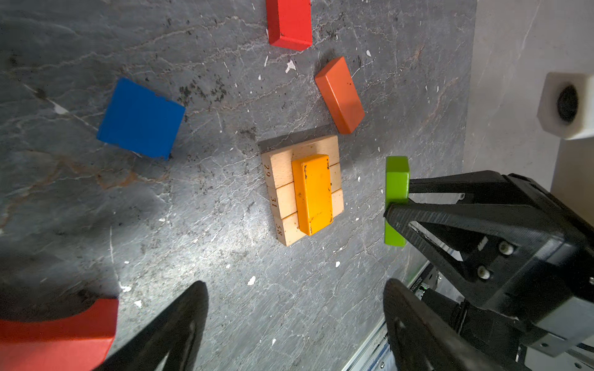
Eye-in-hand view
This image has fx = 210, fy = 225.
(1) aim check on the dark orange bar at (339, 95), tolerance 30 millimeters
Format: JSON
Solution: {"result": false}
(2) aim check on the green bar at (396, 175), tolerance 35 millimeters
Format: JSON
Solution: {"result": false}
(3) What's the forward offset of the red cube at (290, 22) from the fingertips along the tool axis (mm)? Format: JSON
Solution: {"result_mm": 114}
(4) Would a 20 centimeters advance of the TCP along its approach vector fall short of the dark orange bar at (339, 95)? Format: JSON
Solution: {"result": false}
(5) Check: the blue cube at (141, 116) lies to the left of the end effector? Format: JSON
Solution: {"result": true}
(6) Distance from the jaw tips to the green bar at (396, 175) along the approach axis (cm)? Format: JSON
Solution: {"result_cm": 6.4}
